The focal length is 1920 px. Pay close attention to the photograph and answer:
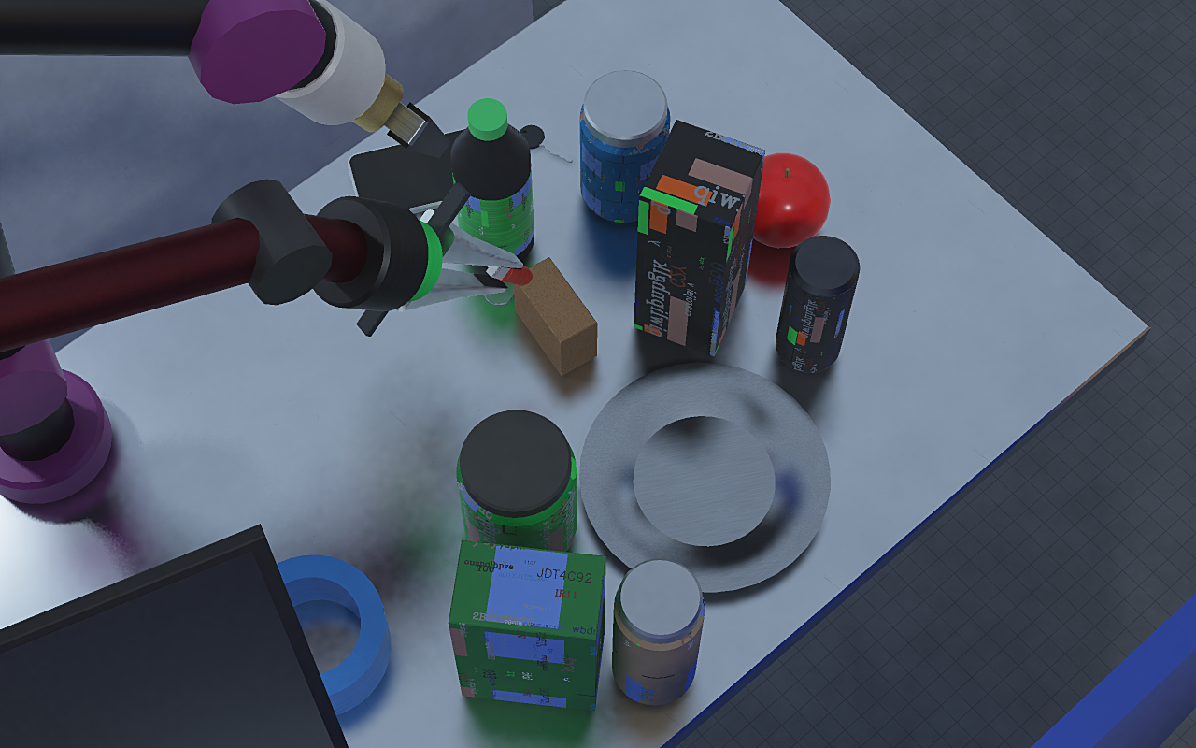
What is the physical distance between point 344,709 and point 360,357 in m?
0.296

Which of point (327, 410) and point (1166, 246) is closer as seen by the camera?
point (327, 410)

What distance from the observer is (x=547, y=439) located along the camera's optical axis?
1394 mm

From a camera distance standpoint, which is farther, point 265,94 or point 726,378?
point 726,378

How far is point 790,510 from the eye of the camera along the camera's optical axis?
1.490m

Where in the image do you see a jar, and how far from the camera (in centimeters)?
(657, 631), 129.9 centimeters

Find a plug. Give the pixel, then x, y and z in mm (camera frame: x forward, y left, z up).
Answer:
[511,275], at (1428, 64, 73)

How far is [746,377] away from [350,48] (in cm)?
46.2

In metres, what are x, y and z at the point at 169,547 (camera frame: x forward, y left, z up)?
(1.485, 0.330, -0.134)

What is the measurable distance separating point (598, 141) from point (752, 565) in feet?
1.164

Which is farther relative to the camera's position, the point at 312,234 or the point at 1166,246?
the point at 1166,246

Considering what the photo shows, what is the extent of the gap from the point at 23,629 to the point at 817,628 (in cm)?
156.9

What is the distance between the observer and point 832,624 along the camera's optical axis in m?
2.402

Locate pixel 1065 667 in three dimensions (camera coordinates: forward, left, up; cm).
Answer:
(237.8, -57.8, -36.2)

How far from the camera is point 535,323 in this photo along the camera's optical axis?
1.539m

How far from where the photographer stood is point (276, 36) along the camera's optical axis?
1141 millimetres

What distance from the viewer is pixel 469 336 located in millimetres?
1570

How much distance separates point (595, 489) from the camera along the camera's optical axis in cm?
149.3

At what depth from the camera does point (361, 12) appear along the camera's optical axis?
1.971m
